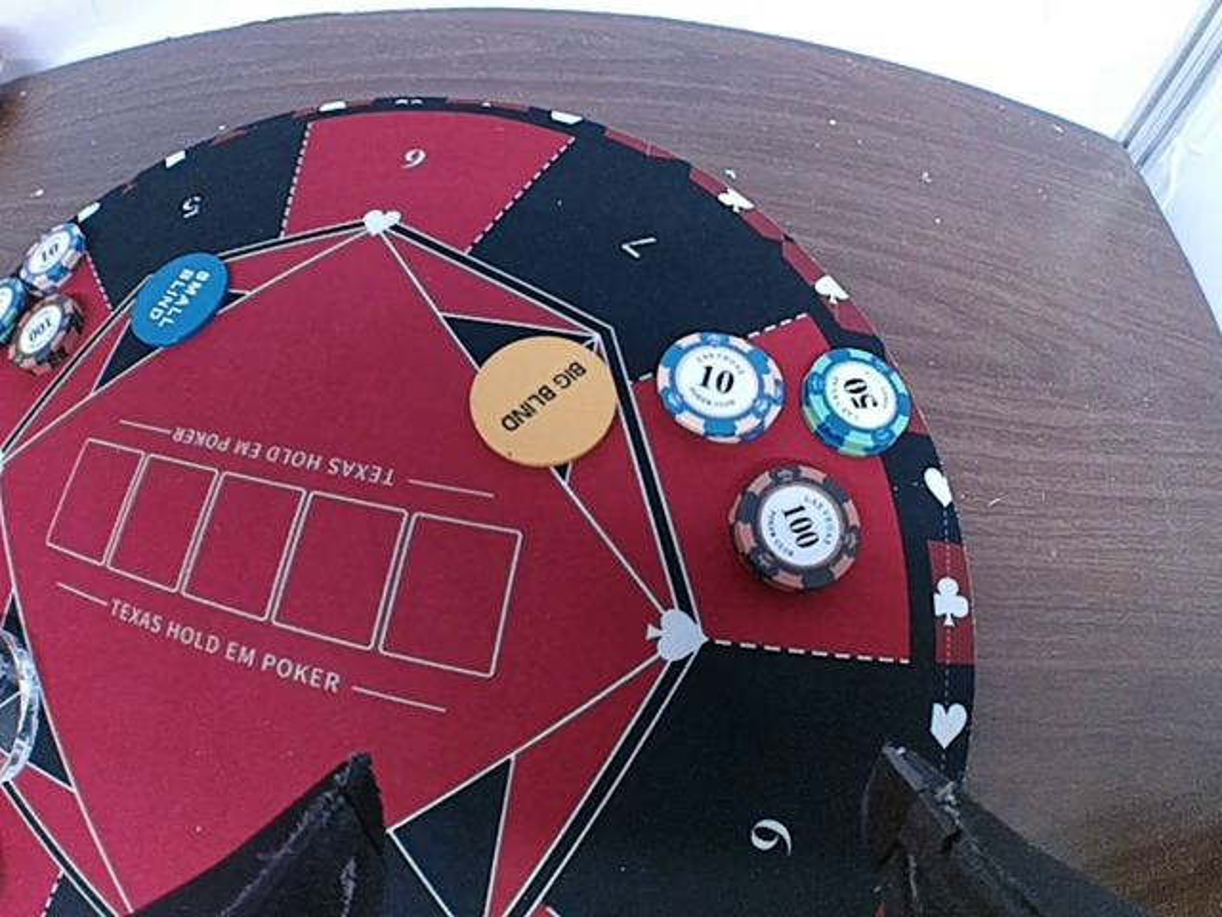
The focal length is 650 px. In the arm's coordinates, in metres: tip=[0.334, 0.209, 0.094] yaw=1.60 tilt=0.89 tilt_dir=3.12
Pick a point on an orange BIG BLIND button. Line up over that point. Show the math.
Orange BIG BLIND button: at (545, 400)
Where the gripper would land: (614, 785)
Gap right in the image ≈ -0.023 m
Gap up in the image ≈ 0.120 m
Image right, in the arm's axes = (cos(yaw), sin(yaw)) = (cos(1.60), sin(1.60)) = (-0.029, 1.000)
Image up, in the arm's axes = (-sin(yaw), cos(yaw)) = (-1.000, -0.029)
Move = gap right · image right + gap up · image up = -0.023 · (-0.029, 1.000) + 0.120 · (-1.000, -0.029) = (-0.119, -0.026) m
Target = tip + move = (0.334, 0.209) + (-0.119, -0.026) = (0.215, 0.183) m
Distance to move = √((-0.119)² + (-0.026)²) = 0.122 m
Lined up before moving (within 0.02 m)? 0.122 ≥ 0.02, so no
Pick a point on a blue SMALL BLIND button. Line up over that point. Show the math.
Blue SMALL BLIND button: at (180, 298)
Where the gripper would land: (614, 785)
Gap right in the image ≈ -0.182 m
Gap up in the image ≈ 0.168 m
Image right, in the arm's axes = (cos(yaw), sin(yaw)) = (cos(1.60), sin(1.60)) = (-0.029, 1.000)
Image up, in the arm's axes = (-sin(yaw), cos(yaw)) = (-1.000, -0.029)
Move = gap right · image right + gap up · image up = -0.182 · (-0.029, 1.000) + 0.168 · (-1.000, -0.029) = (-0.163, -0.187) m
Target = tip + move = (0.334, 0.209) + (-0.163, -0.187) = (0.171, 0.022) m
Distance to move = √((-0.163)² + (-0.187)²) = 0.248 m
Lined up before moving (within 0.02 m)? 0.248 ≥ 0.02, so no
